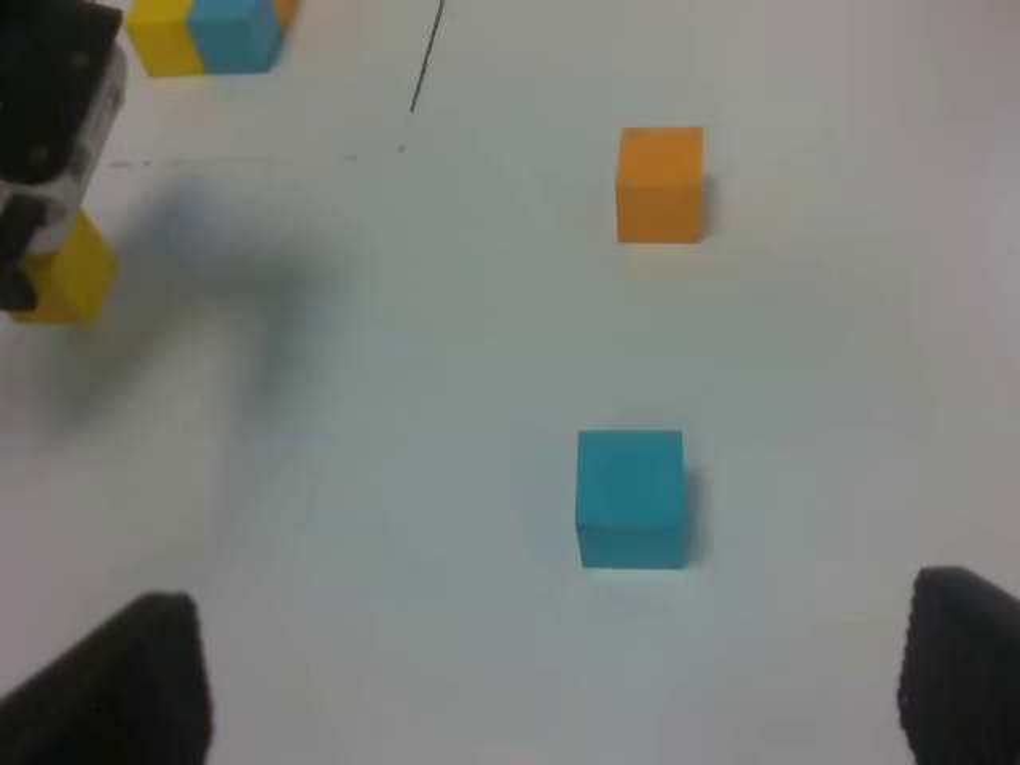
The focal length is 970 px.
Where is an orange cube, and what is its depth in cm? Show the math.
Pixel: (662, 187)
Edges: (659, 128), (659, 243)
Span in pixels = 243 - 128 = 115 px
Real span: about 5.5 cm
Depth = focal length * real span / span in pixels = 970 * 5.5 / 115 = 46.4 cm
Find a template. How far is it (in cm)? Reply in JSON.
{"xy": [209, 32], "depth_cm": 58.0}
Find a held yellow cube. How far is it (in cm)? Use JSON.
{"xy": [64, 276], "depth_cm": 40.1}
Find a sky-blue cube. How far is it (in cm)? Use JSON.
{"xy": [633, 499], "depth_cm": 35.7}
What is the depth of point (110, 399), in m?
0.455
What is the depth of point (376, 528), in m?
0.401
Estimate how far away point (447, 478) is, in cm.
41.3
